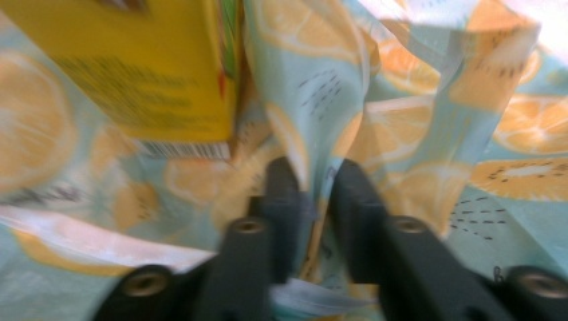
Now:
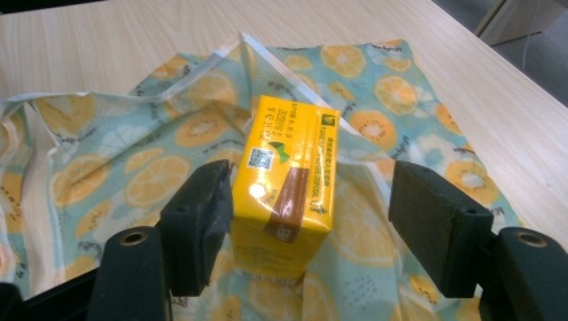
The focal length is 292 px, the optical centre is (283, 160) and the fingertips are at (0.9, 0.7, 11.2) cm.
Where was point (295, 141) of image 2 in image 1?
out of view
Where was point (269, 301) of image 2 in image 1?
[193, 182]
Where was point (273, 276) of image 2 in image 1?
[188, 140]
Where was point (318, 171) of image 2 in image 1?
out of view
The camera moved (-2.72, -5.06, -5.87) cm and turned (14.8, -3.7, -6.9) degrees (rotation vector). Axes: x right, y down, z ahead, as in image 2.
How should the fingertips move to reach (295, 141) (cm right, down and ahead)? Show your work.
In image 1: out of view, so can't triangulate
Estimated depth: about 13.0 cm
Right of the camera = (x - centre x) * depth / focal length = (295 - 283) * 13.0 / 292 = 0.5 cm
Down from the camera = (y - centre y) * depth / focal length = (141 - 160) * 13.0 / 292 = -0.8 cm
Offset = (right, down, depth) - fingertips = (0.5, -0.8, 13.0) - (0.9, 0.7, 11.2) = (-0.4, -1.5, 1.8) cm
Is that point where the fingertips would close? no
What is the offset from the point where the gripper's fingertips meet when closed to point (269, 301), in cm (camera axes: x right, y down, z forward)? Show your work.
In image 1: (193, 182)
Lens distortion: small
Without the rotation = (193, 182) rotated by (-14.8, 3.7, 6.9) degrees = (203, 249)
Disparity in x = 203 - 269 = -66 px
Pixels from centre = 203 - 283 = -80 px
Depth = (focal length * move right - pixels from centre * move ahead) / disparity = (292 * (-2.72) - (-80) * (-5.87)) / (-66) = (-794.24 - 469.6) / (-66) = -1263.84 / (-66) = 19.1 cm
Right of the camera = (x - centre x) * depth / focal length = (269 - 283) * 19.1 / 292 = -0.9 cm
Down from the camera = (y - centre y) * depth / focal length = (301 - 160) * 19.1 / 292 = 9.2 cm
Offset = (right, down, depth) - fingertips = (-0.9, 9.2, 19.1) - (0.9, 0.7, 11.2) = (-1.8, 8.5, 7.9) cm
Is that point where the fingertips would close? no
